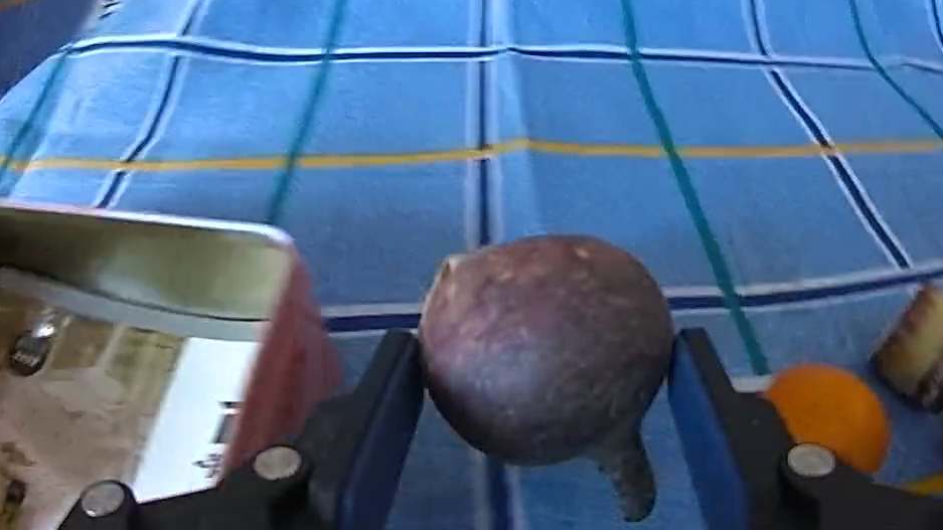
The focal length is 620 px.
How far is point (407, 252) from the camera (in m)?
0.20
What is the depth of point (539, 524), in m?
0.13
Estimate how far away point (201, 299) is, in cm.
15.5
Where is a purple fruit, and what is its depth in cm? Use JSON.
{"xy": [548, 337], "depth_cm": 10.0}
